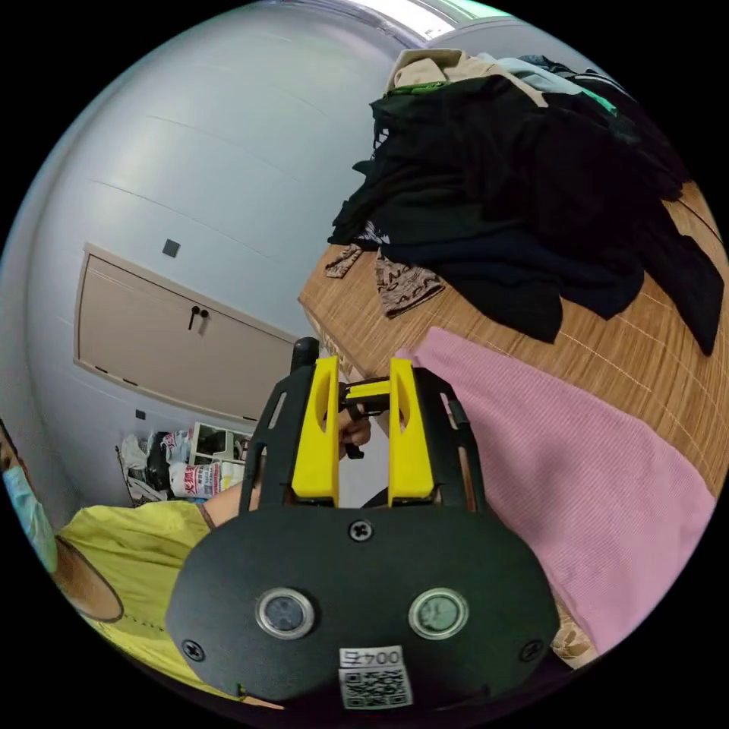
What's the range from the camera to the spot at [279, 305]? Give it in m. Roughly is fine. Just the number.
1.33
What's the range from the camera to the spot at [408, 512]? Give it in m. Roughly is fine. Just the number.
0.05
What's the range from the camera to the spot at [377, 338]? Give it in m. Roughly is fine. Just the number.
0.41
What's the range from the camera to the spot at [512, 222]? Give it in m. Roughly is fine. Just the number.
0.21
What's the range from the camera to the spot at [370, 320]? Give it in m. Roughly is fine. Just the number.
0.45
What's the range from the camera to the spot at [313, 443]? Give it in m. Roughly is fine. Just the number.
0.07
